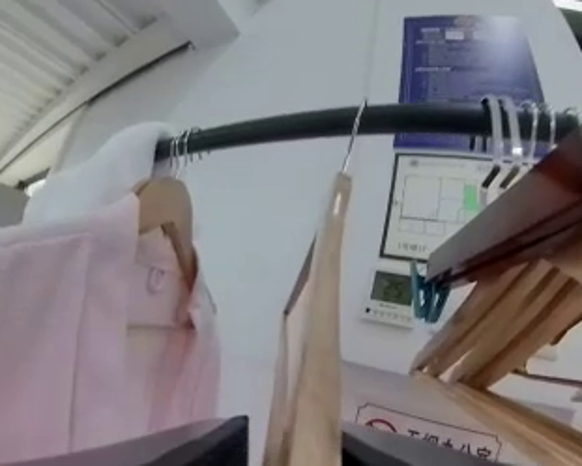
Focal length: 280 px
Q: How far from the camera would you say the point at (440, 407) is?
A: roughly 37.4 cm
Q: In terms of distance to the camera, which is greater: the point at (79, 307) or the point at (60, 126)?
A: the point at (60, 126)
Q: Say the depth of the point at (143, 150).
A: roughly 31.7 cm
